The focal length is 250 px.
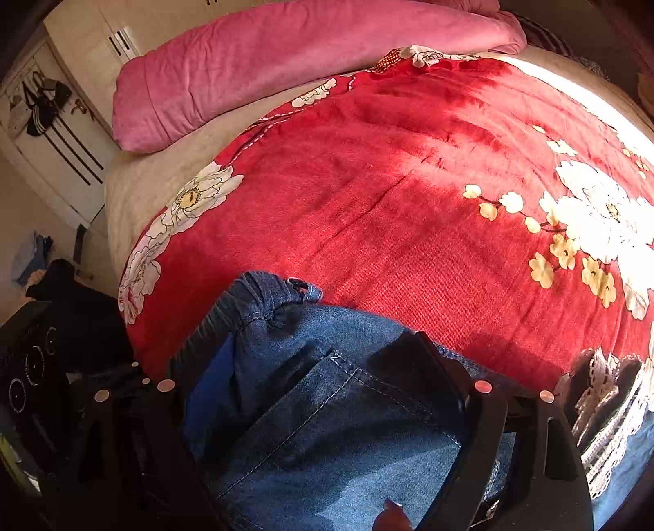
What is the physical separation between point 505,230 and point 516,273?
3.3 cm

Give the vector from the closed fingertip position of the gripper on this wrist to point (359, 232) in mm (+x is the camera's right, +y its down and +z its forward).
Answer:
(23, -62, 42)

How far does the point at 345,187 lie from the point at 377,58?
377 mm

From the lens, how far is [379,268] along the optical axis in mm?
153

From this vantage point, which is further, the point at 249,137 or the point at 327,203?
the point at 249,137

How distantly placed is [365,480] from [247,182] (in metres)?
0.259

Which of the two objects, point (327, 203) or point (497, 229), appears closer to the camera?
point (497, 229)

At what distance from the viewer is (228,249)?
0.637ft

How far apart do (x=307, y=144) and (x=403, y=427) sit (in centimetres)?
25.0

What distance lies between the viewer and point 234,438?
0.291 feet

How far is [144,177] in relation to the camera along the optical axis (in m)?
0.370

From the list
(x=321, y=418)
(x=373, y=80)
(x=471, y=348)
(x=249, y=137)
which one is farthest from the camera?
(x=373, y=80)

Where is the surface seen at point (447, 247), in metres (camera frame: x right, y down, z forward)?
(0.078, -0.014, 0.147)

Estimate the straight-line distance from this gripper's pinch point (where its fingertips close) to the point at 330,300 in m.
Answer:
0.028

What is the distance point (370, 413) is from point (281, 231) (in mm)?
143

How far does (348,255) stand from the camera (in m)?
0.164

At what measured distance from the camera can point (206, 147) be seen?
1.119 feet

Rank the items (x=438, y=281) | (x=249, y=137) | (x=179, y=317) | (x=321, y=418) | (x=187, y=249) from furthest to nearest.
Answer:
1. (x=249, y=137)
2. (x=187, y=249)
3. (x=179, y=317)
4. (x=438, y=281)
5. (x=321, y=418)

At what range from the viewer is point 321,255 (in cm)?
16.9

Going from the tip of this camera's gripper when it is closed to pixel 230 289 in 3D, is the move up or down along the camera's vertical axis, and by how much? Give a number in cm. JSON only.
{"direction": "up", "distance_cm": 2.6}

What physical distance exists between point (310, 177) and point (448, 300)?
152mm

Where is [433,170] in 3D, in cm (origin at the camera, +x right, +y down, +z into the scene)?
(8.7, -7.9, 17.8)

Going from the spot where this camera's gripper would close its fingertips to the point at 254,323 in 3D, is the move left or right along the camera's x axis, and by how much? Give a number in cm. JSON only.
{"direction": "left", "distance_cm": 3.3}

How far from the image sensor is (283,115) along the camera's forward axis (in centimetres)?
27.6

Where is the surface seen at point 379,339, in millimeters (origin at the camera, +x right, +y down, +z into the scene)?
(25, 32, 108)

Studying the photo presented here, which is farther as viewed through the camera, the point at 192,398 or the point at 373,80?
the point at 373,80

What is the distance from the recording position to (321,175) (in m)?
0.208
